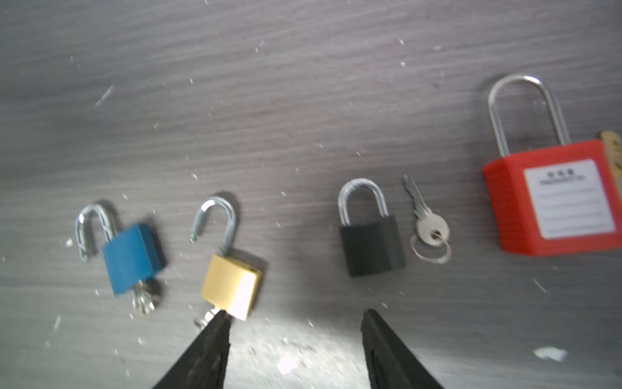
<question>How broad is the black padlock at (370, 242) in centimetres?</question>
<answer>3.1 cm, roughly.</answer>
<question>Estimate how far from the lens the black padlock at (370, 242) is. (Unit: centimetres)</question>
<answer>Looks like 11.9 cm.</answer>
<question>Tell me the distance from the viewpoint to the loose key at (427, 219). (Unit: centimetres)</question>
<answer>Close to 12.5 cm.</answer>
<question>Not the pixel distance, the real one: how far is the red padlock at (551, 198) from the loose key at (427, 219) in centimetres?</question>
<answer>About 5.0 cm apart.</answer>
<question>Estimate the distance that separates the brass padlock at (232, 289) and the black padlock at (370, 242). (Unit: centimetres)</question>
<answer>The distance is about 8.7 cm.</answer>
